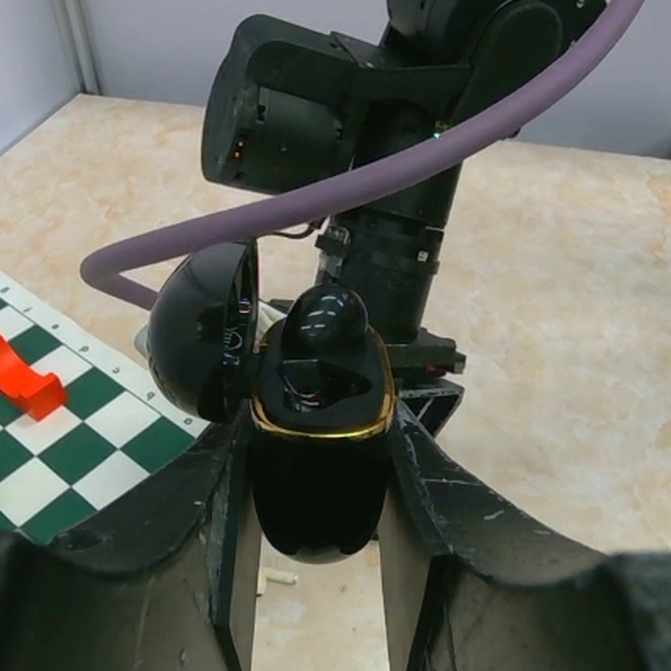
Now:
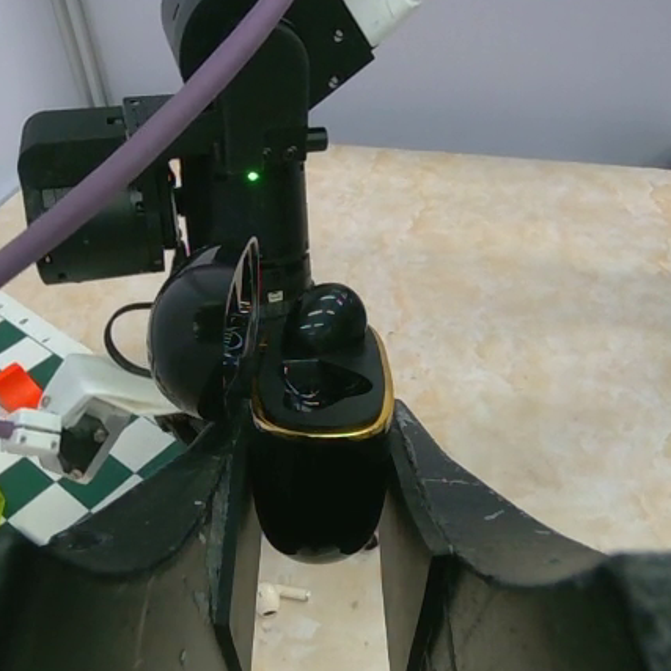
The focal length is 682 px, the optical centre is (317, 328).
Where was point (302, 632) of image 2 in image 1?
[288, 616]
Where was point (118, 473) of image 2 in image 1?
[101, 448]
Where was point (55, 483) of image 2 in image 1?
[35, 457]
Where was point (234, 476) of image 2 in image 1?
on the gripper
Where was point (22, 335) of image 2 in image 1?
[3, 304]
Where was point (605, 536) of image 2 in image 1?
[597, 526]
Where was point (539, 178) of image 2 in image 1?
[536, 163]
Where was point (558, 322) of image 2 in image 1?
[553, 309]
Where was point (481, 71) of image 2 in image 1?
hidden
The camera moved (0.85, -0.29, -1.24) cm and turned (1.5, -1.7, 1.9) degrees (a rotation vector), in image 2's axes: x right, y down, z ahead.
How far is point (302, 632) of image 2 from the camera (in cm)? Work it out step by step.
Match in image 1: (288, 616)
Lens distortion: small
With the camera's turn undone = (288, 616) rotated by (-1.5, 1.7, -1.9) degrees = (318, 638)
Disparity in x = 318 − 302 = 16 px
Pixels from centre = 318 − 317 = 1 px
Depth = (focal length × move right − pixels from centre × move ahead) / disparity = (682 × 0.85 − 1 × (-1.24)) / 16 = (579.7 − (-1.24)) / 16 = 580.94 / 16 = 36.3 cm
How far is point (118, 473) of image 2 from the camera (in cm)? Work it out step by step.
Match in image 1: (101, 448)
Lens distortion: small
With the camera's turn undone = (101, 448) rotated by (-1.5, 1.7, -1.9) degrees = (126, 472)
Disparity in x = 126 − 118 = 8 px, too small to triangulate
Depth ≈ 45.0 cm
